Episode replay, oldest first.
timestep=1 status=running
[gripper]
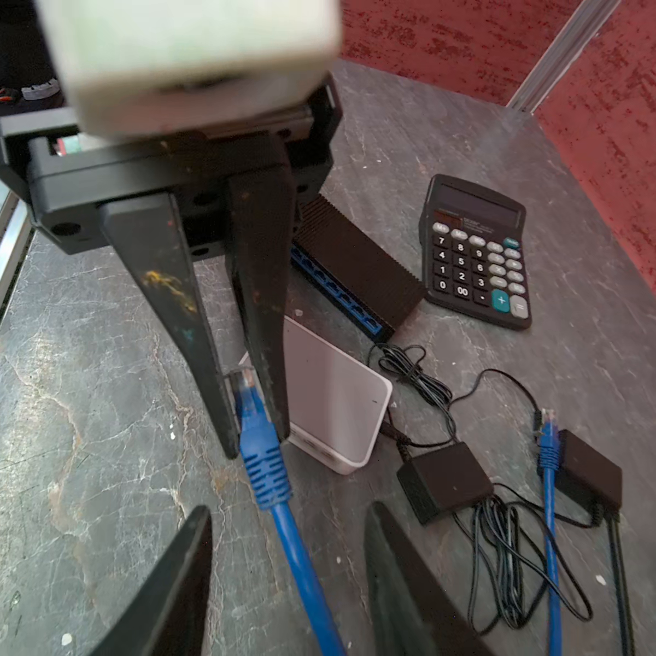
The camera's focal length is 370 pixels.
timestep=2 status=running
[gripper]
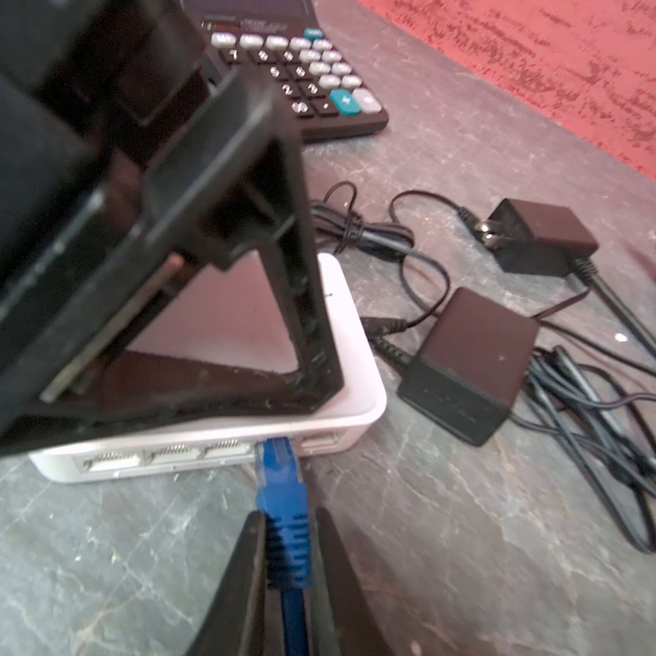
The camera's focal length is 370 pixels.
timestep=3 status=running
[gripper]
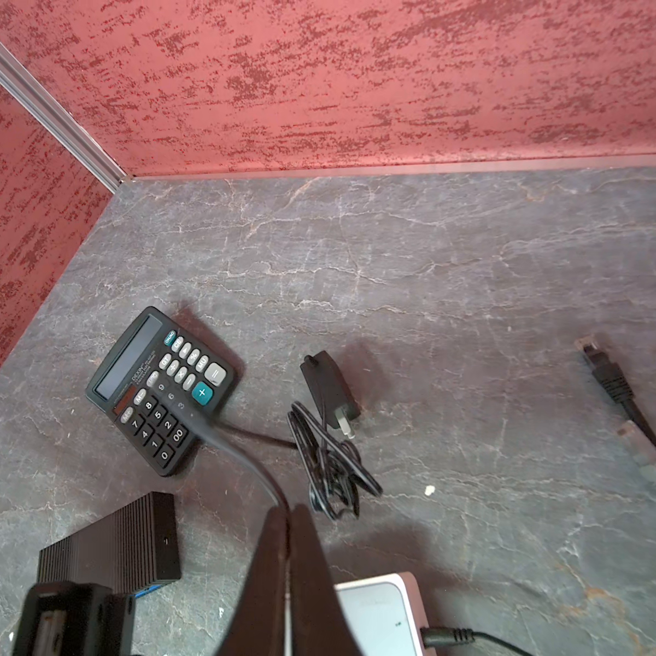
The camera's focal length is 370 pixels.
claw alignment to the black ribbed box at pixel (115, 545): Left: 14.5 centimeters, down: 22.6 centimeters.
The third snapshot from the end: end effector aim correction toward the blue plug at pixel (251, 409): Left: 0.9 centimeters, up: 0.6 centimeters.
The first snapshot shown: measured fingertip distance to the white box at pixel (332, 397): 16.6 centimeters.
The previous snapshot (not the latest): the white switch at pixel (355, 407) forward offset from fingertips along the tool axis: 2.8 centimeters.
